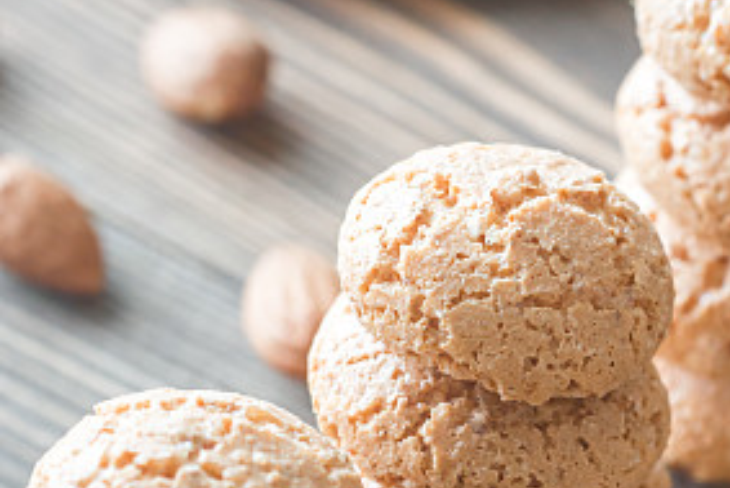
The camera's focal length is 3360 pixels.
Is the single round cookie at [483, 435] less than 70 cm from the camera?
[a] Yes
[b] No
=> a
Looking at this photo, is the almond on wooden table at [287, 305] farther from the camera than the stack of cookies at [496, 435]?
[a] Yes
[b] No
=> a
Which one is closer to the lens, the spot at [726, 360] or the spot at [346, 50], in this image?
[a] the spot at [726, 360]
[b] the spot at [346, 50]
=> a
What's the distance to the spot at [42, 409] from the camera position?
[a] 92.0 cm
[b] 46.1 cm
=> b
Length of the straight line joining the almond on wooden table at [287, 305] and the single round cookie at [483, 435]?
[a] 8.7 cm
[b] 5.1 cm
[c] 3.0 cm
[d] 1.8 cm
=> a
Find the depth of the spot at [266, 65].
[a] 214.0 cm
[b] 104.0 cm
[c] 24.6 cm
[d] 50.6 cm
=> d
